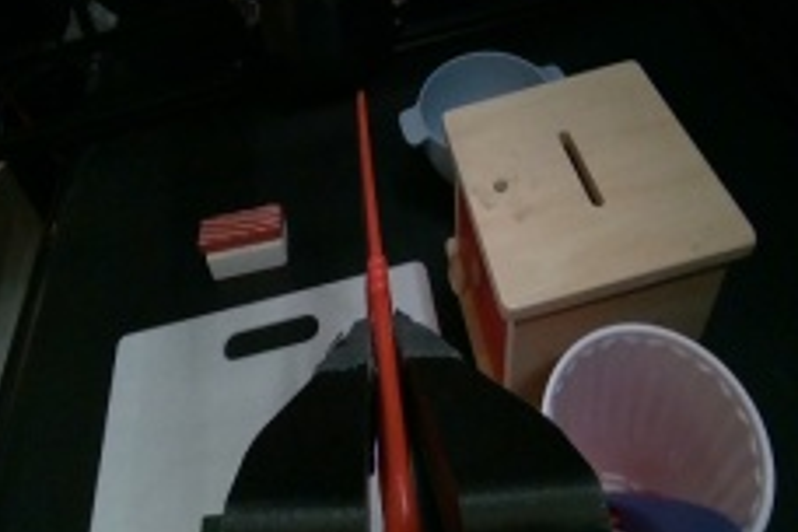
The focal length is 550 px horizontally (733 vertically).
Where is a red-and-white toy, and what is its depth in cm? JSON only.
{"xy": [243, 236], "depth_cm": 48.2}
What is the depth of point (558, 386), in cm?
27.7
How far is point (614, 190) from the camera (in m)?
0.34
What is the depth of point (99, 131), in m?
0.65
